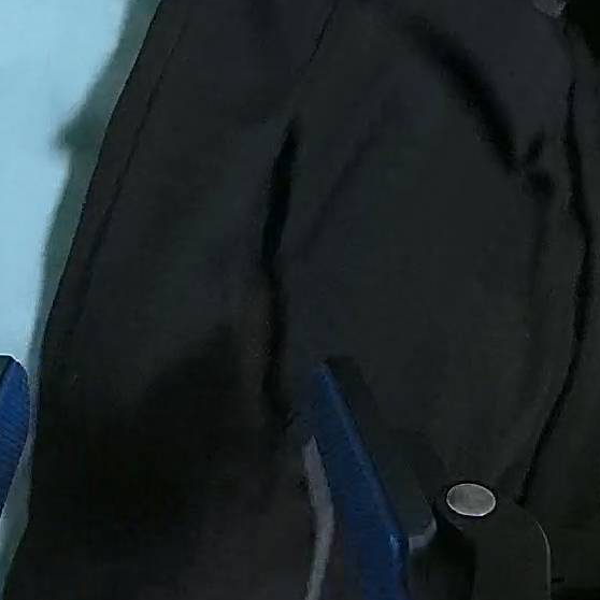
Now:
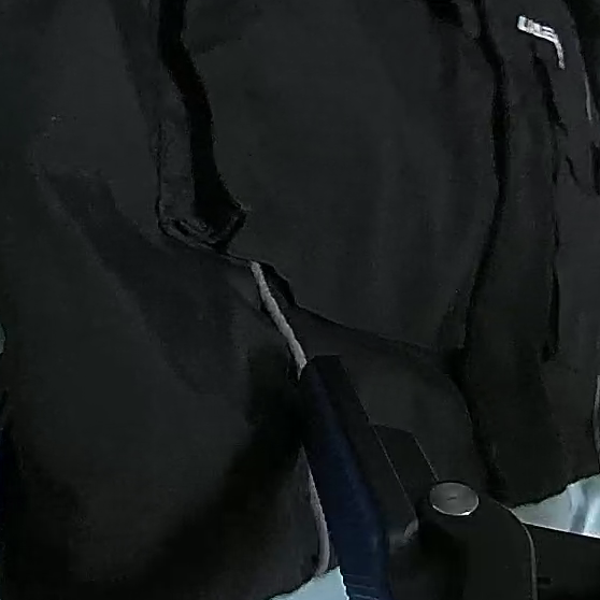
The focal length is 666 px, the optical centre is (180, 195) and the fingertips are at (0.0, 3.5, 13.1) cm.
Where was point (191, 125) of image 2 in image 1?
[271, 335]
